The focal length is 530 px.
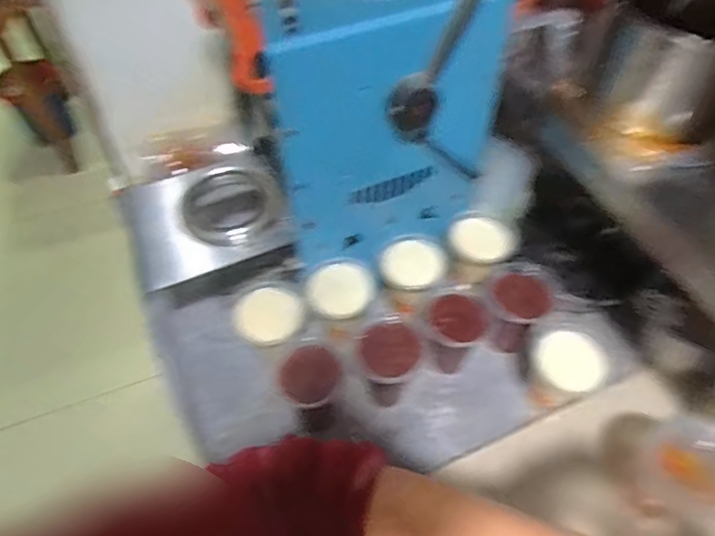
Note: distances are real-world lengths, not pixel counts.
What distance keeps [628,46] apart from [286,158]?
0.379 m

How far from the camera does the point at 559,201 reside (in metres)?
0.797

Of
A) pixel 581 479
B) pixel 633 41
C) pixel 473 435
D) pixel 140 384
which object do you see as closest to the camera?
pixel 633 41

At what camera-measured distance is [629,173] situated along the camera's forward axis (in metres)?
0.559

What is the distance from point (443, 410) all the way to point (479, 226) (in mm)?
248

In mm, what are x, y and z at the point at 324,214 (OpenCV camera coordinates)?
(-38, -63, 625)

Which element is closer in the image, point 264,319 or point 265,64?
point 265,64

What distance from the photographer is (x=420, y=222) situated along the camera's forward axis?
0.709 meters

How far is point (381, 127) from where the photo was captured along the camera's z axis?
0.573 meters

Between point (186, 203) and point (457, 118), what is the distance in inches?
13.87

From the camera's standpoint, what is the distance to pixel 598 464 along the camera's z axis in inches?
24.70

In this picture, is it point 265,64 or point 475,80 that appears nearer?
point 265,64

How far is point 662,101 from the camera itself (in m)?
0.569

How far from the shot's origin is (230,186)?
28.94 inches

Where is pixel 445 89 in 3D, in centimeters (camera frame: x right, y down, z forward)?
(9.2, -18.8, 55.2)

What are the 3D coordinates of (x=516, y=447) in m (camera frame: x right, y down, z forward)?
(0.196, 0.222, 0.651)

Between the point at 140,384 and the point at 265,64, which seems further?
the point at 140,384

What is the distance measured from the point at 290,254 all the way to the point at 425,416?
280 millimetres

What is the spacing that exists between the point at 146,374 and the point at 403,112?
1294mm

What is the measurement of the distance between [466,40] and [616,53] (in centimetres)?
17.5

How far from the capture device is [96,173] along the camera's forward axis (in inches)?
67.80

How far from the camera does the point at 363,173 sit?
60.2 centimetres

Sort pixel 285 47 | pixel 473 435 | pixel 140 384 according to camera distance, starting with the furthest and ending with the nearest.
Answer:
pixel 140 384
pixel 473 435
pixel 285 47
